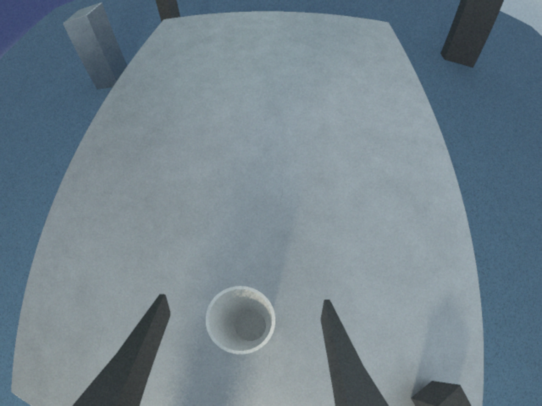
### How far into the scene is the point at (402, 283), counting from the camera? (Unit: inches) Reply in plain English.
It's roughly 13.8 inches from the lens.

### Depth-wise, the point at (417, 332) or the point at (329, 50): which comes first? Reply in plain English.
It looks like the point at (417, 332) is nearer.

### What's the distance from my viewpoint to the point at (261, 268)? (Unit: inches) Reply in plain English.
It's roughly 14.5 inches from the lens.

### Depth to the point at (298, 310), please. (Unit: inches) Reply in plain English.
13.4 inches or so.

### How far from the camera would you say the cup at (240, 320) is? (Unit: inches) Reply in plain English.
Approximately 13.1 inches.

